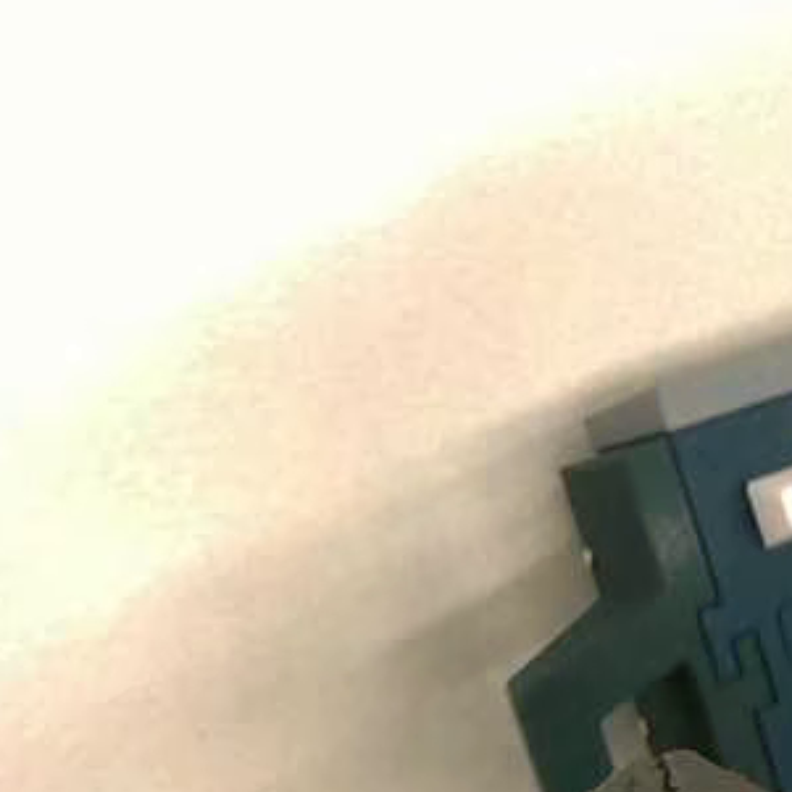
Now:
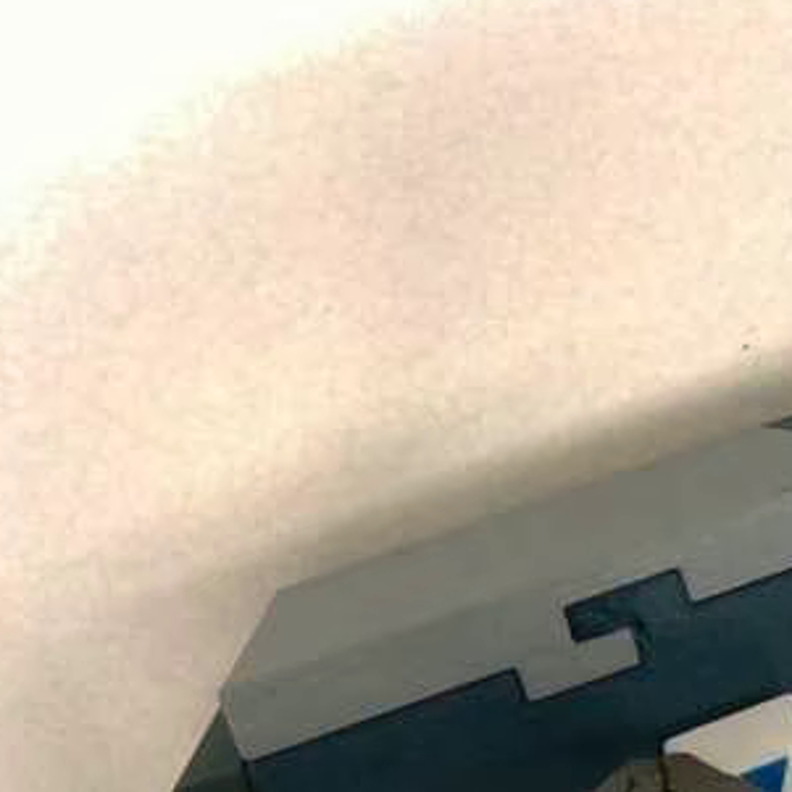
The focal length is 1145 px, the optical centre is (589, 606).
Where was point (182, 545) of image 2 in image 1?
[505, 396]
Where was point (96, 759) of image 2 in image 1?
[436, 551]
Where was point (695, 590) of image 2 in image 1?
out of view
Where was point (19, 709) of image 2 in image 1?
[386, 511]
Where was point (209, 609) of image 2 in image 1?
[521, 442]
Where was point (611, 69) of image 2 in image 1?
out of view
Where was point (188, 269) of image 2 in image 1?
[517, 204]
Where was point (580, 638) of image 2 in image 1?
out of view
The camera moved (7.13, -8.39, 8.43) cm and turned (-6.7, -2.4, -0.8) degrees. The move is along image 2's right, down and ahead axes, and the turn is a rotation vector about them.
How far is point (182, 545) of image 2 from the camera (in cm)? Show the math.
In image 1: (505, 396)
Lens distortion: small
Without the rotation = (505, 396) rotated by (6.7, 2.4, 0.8) degrees = (555, 254)
Parallax in x = 555 - 182 = 373 px
Pixels from centre = 555 - 589 = -34 px
Depth = (focal length · move right - pixels from centre · move ahead) / parallax = (1145 · 7.13 - (-34) · 8.43) / 373 = (8163.85 - (-286.62)) / 373 = 8450.47 / 373 = 22.7 cm
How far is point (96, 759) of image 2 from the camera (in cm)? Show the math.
In image 1: (436, 551)
Lens distortion: small
Without the rotation = (436, 551) rotated by (6.7, 2.4, 0.8) degrees = (485, 414)
Parallax in x = 485 - 96 = 389 px
Pixels from centre = 485 - 589 = -104 px
Depth = (focal length · move right - pixels from centre · move ahead) / parallax = (1145 · 7.13 - (-104) · 8.43) / 389 = (8163.85 - (-876.72)) / 389 = 9040.57 / 389 = 23.2 cm
